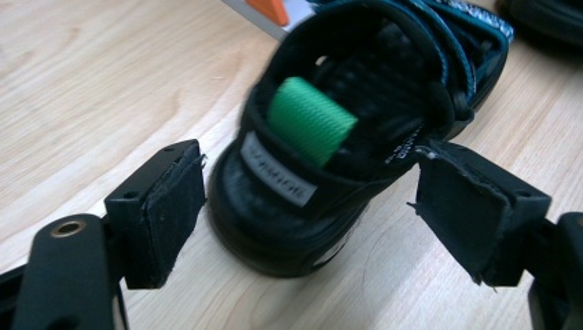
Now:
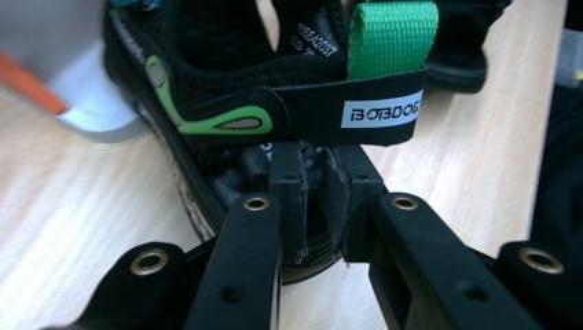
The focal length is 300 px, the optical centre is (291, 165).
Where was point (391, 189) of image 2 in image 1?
[541, 134]
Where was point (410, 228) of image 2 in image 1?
on the gripper
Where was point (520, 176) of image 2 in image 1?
out of view
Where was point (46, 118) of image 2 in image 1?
[263, 33]
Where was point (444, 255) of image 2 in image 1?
on the gripper
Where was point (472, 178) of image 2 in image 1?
out of view
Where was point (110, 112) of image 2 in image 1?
hidden
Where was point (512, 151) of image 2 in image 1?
out of view
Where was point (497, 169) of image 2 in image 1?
out of view
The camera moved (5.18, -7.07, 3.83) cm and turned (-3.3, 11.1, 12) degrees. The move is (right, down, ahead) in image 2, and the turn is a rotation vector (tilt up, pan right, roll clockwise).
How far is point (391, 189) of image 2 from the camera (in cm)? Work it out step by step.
Same point in image 1: (541, 134)
Lens distortion: small
With the camera's turn undone = (541, 134) rotated by (3.3, -11.1, -12) degrees = (446, 81)
Shift in y = 81 − 189 = -108 px
Pixels from centre = 81 − 165 = -84 px
Depth = (focal length × move down − pixels from centre × move ahead) ÷ shift = (300 × (-7.07) − (-84) × 3.83) ÷ (-108) = (-2121 − (-321.72)) ÷ (-108) = -1799.28 ÷ (-108) = 16.7 cm
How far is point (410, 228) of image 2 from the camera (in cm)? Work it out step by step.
Same point in image 1: it moves with the camera, so can't triangulate
Depth ≈ 6.7 cm
